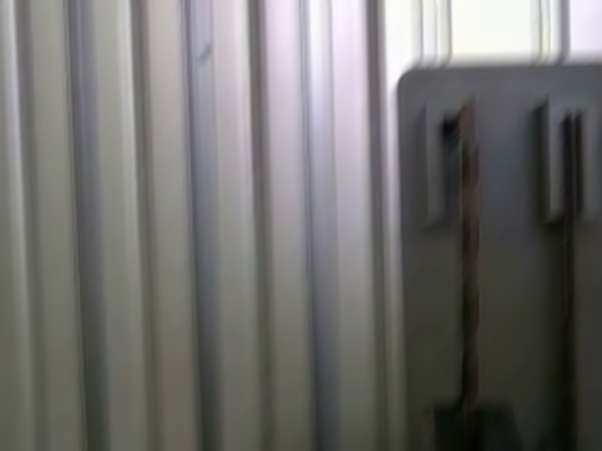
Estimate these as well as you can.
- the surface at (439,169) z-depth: 0.230m.
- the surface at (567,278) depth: 0.227m.
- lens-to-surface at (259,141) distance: 0.250m.
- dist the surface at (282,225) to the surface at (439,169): 0.056m.
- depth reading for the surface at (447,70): 0.233m.
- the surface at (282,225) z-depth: 0.251m.
